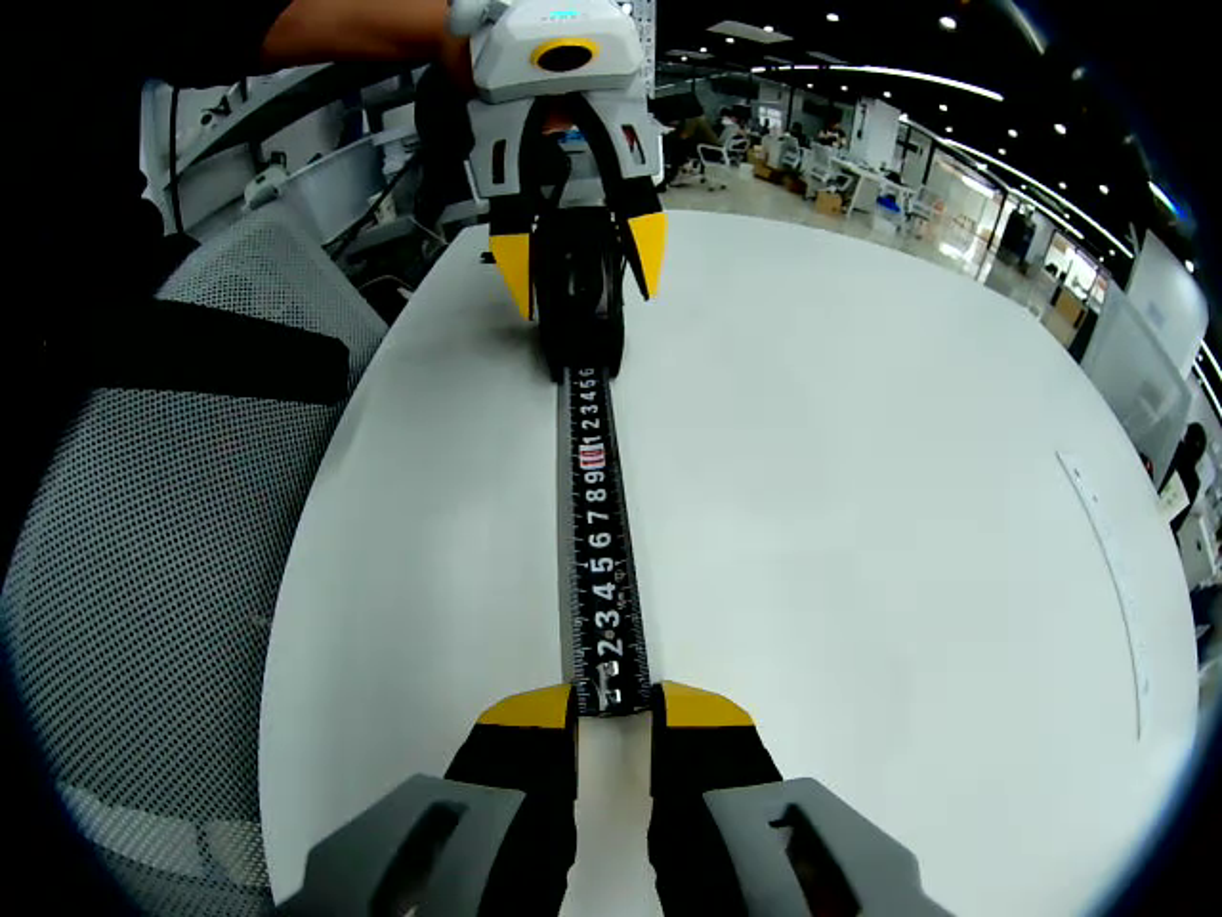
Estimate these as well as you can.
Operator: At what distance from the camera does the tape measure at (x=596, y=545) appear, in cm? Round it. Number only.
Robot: 15
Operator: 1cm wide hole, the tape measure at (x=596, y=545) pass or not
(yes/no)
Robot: no
